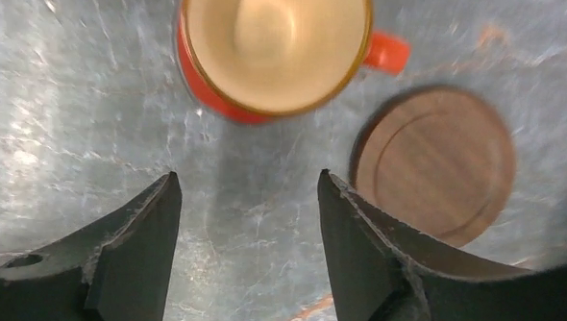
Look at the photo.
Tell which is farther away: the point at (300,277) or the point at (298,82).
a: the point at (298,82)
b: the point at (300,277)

b

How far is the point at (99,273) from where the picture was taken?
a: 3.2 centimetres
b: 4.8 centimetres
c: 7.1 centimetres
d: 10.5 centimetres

c

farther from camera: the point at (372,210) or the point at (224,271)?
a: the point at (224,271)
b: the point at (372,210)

a

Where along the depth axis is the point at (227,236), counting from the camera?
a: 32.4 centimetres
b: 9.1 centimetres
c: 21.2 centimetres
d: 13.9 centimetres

c

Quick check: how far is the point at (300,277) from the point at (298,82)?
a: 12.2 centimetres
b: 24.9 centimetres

a

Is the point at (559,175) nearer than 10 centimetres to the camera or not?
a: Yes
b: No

b

